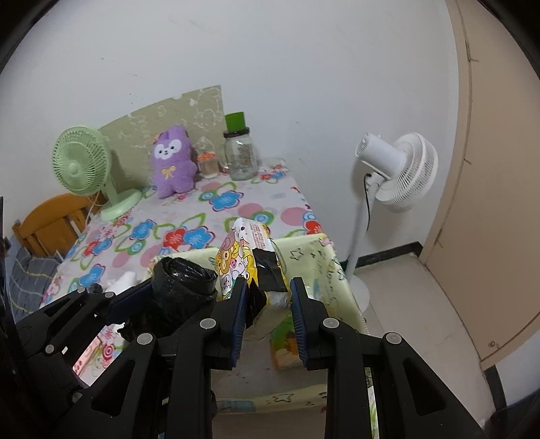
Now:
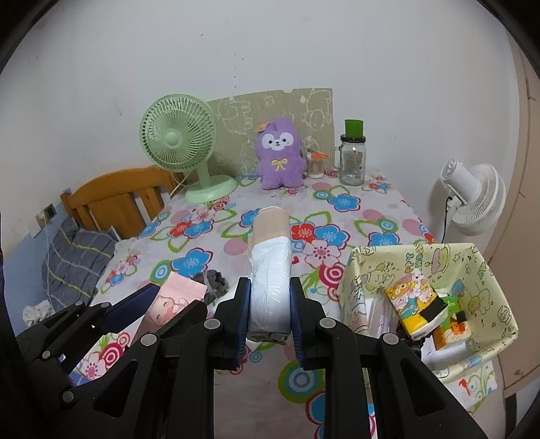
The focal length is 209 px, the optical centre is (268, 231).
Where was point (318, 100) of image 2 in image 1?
[207, 100]
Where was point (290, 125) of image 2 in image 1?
[180, 131]
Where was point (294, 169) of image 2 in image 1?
[182, 174]
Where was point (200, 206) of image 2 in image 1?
[108, 224]
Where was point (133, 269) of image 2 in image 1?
[57, 288]
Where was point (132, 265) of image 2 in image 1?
[57, 285]
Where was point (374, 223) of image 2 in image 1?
[247, 217]
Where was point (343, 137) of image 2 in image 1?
[225, 134]
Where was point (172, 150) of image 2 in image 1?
[75, 179]
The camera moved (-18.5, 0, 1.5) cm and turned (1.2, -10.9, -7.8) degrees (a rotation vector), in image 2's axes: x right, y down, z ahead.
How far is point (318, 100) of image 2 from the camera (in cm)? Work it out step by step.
In image 1: (207, 100)
Lens distortion: too large to triangulate
Depth ≈ 54.5 cm
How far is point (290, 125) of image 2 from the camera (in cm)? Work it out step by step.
In image 1: (180, 131)
Lens distortion: too large to triangulate
Depth ≈ 57.6 cm
